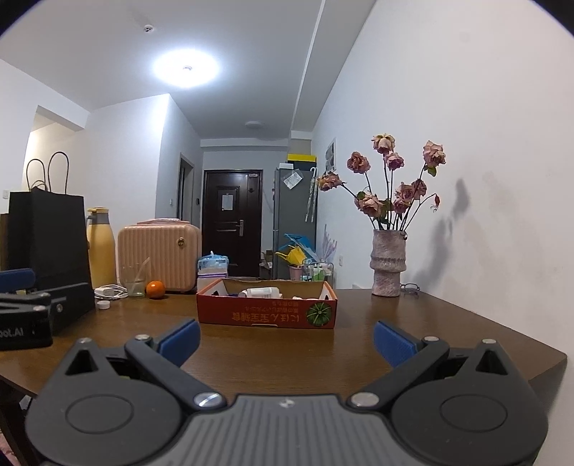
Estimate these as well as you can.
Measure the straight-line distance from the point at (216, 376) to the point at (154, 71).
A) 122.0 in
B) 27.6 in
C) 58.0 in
A
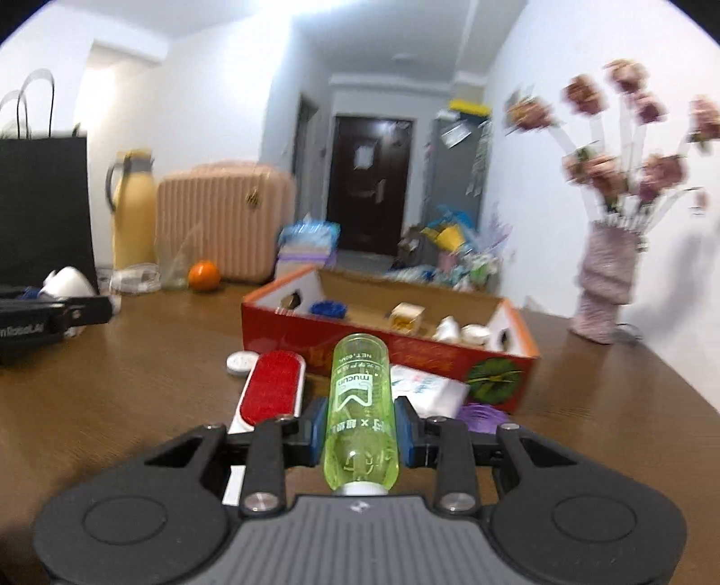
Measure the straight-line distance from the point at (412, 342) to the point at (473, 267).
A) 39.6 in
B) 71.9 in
B
